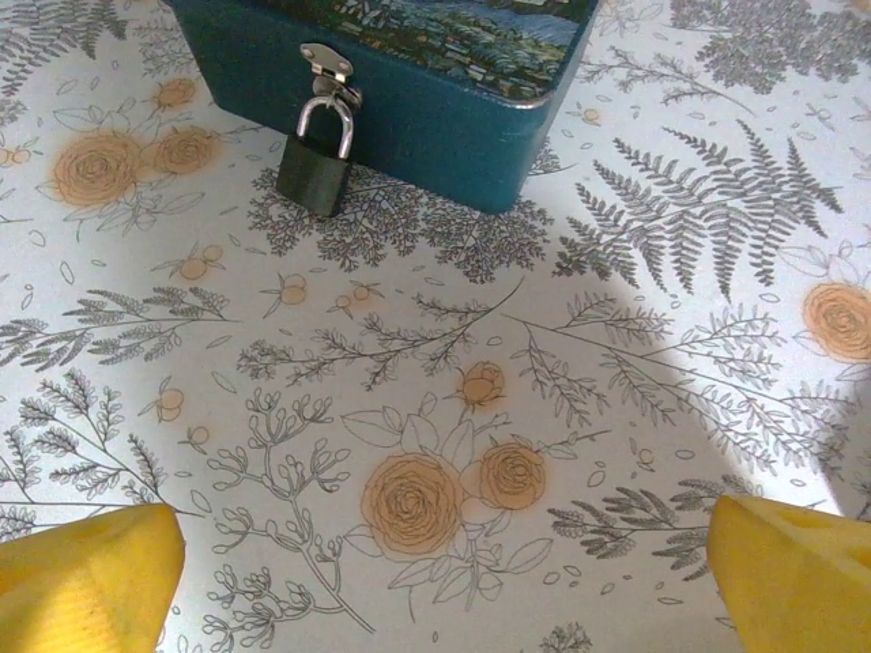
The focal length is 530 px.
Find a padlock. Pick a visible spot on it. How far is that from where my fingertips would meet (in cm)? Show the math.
Where the fingertips would meet: at (446, 528), depth: about 9.3 cm
Padlock: at (313, 177), depth: about 23.7 cm
Forward = object depth - fingertip depth = 23.7 - 9.3 = 14.4 cm
Right of the fingertips: about -5.7 cm
Down from the fingertips: about -10.2 cm
Total distance = sqrt(forward^2 + right^2 + down^2) = sqrt(14.4^2 + (-5.7)^2 + (-10.2)^2) = 18.5 cm
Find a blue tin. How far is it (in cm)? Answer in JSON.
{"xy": [464, 80], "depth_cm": 19.1}
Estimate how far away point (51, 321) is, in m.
0.23
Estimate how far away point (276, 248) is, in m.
0.25
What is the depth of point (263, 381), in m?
0.22
